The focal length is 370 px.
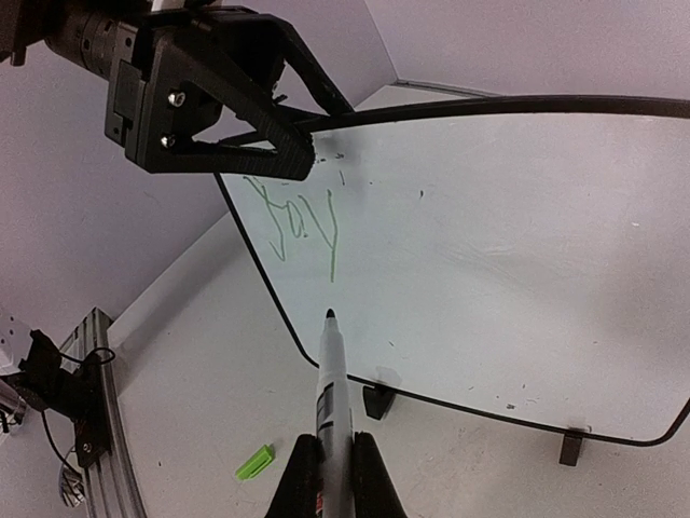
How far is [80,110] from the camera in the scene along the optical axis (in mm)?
435

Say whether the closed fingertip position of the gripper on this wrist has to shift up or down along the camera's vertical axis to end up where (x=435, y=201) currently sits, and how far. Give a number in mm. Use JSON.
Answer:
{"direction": "up", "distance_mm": 77}

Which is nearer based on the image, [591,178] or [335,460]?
[335,460]

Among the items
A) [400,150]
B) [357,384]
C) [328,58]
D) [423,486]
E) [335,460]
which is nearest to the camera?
[335,460]

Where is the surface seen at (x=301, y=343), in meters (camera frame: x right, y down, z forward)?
(-0.030, 0.071, 0.307)

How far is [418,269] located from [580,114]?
11.0 cm

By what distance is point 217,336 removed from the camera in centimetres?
44.0

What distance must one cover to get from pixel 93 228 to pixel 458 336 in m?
0.576

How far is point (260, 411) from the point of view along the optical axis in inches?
13.51

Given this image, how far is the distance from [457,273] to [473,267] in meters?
0.010

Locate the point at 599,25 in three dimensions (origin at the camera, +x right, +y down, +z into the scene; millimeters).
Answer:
(319, -285, 309)

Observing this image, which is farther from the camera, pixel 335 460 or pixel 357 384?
pixel 357 384

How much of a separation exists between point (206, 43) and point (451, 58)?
1.847ft

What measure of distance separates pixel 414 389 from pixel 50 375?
452 millimetres

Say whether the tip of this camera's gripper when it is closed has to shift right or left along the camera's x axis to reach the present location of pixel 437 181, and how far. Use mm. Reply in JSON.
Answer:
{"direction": "right", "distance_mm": 40}

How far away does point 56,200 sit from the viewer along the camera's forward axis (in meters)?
0.465

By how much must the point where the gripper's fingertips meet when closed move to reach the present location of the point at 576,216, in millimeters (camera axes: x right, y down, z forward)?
(89, -68, 27)

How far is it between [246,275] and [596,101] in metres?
0.453

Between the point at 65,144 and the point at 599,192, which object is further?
the point at 65,144

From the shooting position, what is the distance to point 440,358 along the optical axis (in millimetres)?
222

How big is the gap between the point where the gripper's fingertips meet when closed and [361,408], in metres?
0.223

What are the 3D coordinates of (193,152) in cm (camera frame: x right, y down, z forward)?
(-6.5, -4.8, 15.5)

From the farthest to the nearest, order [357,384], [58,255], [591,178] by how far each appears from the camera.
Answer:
[58,255] → [357,384] → [591,178]

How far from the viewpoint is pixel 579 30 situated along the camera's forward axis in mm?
339

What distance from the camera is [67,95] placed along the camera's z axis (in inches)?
16.28

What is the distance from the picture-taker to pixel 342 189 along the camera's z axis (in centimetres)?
18.2

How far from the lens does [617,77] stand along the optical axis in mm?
340
